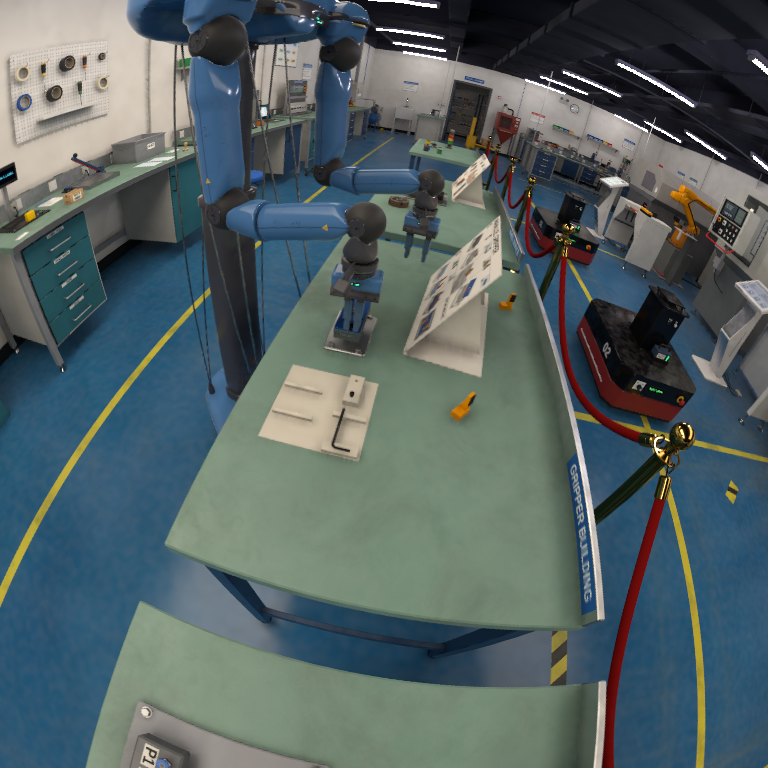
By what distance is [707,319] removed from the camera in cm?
350.0

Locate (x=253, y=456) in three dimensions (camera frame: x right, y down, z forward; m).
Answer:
(-0.229, 0.127, 0.623)

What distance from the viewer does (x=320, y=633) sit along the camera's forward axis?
109.7 centimetres

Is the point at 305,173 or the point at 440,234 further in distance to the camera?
the point at 305,173

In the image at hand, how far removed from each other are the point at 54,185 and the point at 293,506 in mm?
2843

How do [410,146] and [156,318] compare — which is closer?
[156,318]

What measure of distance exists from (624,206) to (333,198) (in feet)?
13.570

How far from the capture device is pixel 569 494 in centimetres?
65.7

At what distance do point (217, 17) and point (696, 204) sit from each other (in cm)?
695.0

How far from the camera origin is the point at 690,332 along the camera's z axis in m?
3.375

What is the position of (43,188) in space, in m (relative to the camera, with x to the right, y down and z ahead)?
(-2.292, -1.316, 1.527)

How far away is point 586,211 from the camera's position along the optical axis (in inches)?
255.16

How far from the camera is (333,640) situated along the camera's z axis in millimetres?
1086

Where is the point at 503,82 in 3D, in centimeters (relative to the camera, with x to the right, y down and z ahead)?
(356.9, -900.4, 825.8)

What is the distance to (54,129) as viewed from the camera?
4.571 feet

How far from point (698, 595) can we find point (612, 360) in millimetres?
1522

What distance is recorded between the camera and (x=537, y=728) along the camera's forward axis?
0.347 meters

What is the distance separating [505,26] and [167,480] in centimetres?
761.8

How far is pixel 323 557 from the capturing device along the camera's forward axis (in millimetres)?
519

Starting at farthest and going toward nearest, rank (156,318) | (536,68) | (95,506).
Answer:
(536,68), (156,318), (95,506)

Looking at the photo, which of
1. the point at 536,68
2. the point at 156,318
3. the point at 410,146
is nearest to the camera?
the point at 156,318

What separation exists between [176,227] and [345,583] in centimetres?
298.2

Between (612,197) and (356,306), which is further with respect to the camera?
(612,197)
